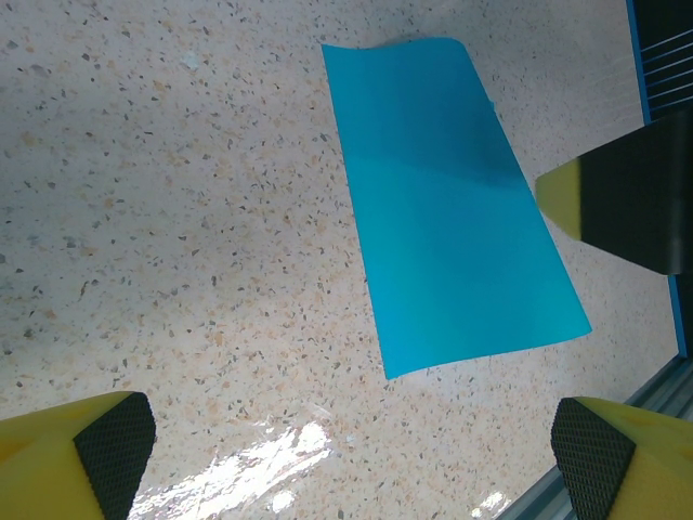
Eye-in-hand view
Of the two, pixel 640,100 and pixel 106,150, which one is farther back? It's pixel 640,100.
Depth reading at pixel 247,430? Maybe 183 millimeters.
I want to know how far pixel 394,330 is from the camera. 241 millimeters.
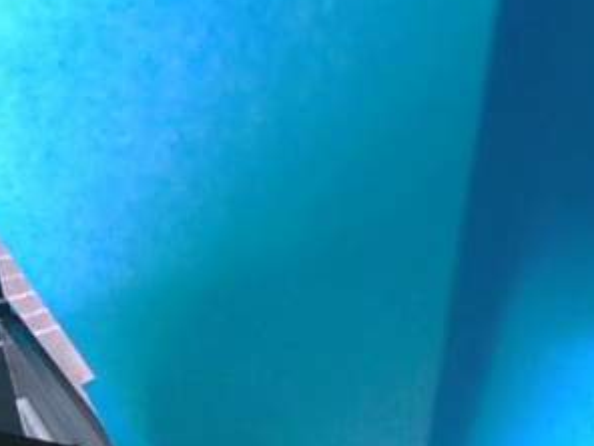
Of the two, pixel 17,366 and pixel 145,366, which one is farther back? It's pixel 17,366.
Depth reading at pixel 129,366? Maybe 95 millimeters.
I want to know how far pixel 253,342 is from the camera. 87 millimeters.
